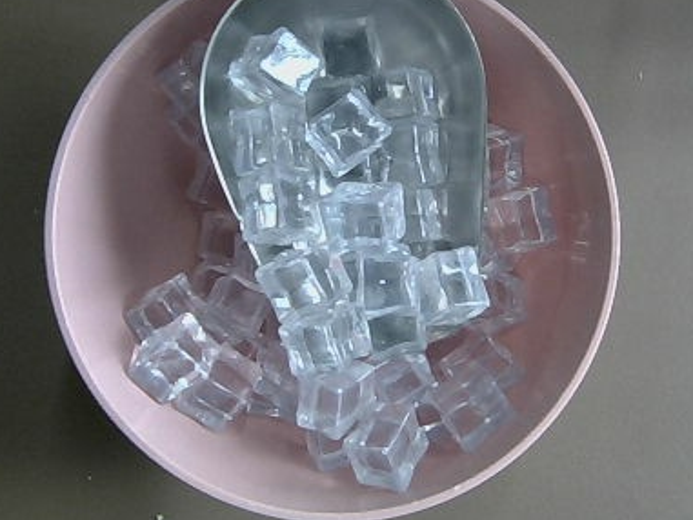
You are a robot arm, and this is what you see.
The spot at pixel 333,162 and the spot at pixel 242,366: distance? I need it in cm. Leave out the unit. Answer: 9
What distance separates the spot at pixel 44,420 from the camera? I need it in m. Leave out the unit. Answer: 0.38
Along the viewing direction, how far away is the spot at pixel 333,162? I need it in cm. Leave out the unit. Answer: 30
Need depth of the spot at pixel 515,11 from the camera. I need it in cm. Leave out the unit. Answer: 40
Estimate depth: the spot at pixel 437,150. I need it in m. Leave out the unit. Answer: 0.31
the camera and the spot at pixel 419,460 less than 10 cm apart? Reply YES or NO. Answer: NO.
